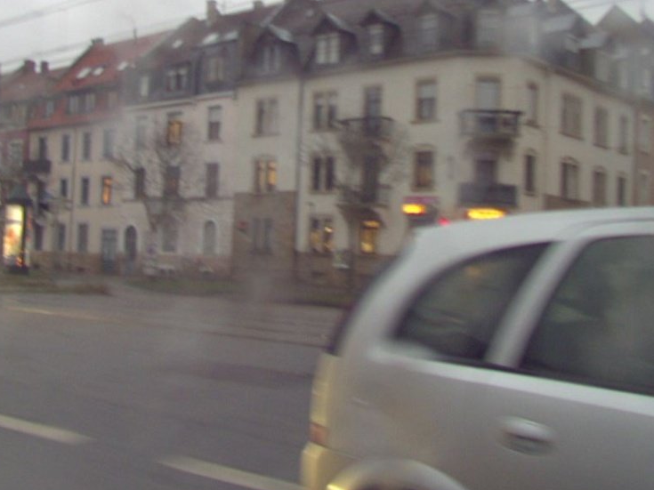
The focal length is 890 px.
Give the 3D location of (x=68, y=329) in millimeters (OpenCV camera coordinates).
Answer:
(-4302, 1366, 14378)

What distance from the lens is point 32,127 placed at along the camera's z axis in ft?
221

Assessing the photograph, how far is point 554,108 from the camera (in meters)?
47.5

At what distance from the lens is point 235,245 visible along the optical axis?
53300 mm

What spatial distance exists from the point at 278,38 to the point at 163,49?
14646mm

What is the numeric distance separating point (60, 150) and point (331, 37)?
86.3 feet

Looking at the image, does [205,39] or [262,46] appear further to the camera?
[205,39]

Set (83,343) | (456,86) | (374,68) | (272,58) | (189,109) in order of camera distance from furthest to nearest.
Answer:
(189,109) → (272,58) → (374,68) → (456,86) → (83,343)

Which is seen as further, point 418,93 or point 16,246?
point 16,246

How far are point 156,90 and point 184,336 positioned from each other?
47.8m

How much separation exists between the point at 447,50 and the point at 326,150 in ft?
28.7

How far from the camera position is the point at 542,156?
4682 cm

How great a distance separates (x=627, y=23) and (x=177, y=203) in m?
38.6

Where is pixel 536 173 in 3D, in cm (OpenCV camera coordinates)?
(1048, -352, 4637)

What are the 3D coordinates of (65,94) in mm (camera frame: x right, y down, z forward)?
(-19788, -11040, 65173)

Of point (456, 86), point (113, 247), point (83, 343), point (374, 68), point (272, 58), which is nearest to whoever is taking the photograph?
point (83, 343)

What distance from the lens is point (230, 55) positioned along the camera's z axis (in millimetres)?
53629

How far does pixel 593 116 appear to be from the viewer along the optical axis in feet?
171

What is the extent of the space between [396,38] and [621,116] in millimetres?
15938

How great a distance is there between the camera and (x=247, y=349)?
12.5 metres

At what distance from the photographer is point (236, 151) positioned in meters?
53.6

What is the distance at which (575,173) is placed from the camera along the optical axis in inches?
1966

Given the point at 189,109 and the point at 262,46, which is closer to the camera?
the point at 262,46
